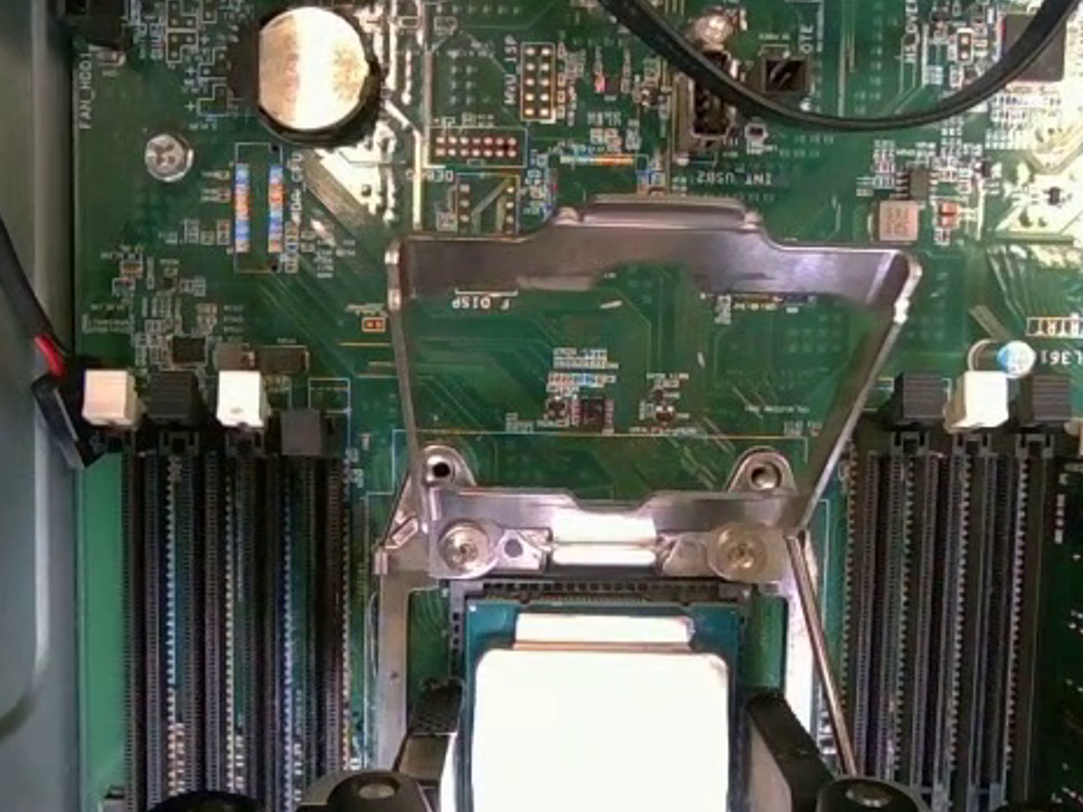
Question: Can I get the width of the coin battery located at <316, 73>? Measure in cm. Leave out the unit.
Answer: 2

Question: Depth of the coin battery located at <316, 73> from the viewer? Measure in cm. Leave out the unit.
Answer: 15

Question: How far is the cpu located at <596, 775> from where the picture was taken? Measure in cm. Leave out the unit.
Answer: 15

